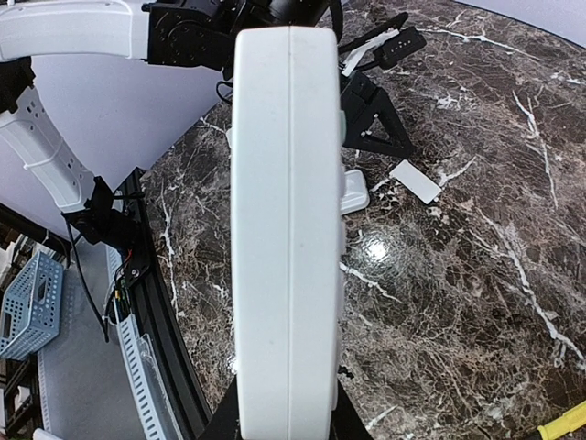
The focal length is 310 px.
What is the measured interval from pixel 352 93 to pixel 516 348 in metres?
0.27

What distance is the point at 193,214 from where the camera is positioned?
18.93 inches

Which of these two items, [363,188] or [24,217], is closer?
[363,188]

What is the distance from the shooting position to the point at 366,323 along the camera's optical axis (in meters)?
0.28

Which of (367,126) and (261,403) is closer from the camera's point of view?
(261,403)

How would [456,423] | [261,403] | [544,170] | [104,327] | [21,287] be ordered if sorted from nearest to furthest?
[261,403], [456,423], [544,170], [104,327], [21,287]

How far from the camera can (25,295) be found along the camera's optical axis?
2.225ft

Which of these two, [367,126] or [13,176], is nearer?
[367,126]

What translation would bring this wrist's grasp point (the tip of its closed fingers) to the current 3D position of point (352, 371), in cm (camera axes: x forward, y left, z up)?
(17.1, -6.4, -8.8)

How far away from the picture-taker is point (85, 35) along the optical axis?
204 millimetres

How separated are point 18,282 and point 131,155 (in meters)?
0.51

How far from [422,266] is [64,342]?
2.239ft

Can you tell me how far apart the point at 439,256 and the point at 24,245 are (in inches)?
51.09

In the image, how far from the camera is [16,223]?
55.7 cm

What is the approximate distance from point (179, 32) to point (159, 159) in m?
0.45

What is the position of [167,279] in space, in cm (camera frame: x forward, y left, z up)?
(44.2, 17.5, -8.7)

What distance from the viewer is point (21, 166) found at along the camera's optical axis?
0.51m

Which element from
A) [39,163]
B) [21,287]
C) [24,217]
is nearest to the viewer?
[39,163]

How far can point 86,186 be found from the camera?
0.40 metres

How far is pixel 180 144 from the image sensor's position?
2.001 feet

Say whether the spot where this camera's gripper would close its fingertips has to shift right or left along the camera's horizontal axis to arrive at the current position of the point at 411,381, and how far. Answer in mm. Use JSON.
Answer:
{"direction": "right", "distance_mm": 111}

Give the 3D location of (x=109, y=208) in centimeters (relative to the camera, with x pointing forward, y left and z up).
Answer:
(45.3, 28.2, 2.0)

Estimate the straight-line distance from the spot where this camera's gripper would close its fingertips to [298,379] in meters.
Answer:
0.04

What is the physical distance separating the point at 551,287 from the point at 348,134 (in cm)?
23.7

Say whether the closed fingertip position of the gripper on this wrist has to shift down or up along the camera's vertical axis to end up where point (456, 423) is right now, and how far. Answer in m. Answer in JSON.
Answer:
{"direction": "down", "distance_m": 0.118}

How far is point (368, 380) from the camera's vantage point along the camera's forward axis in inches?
9.97

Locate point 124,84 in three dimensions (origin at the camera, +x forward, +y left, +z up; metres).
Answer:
(0.541, 0.323, 0.276)
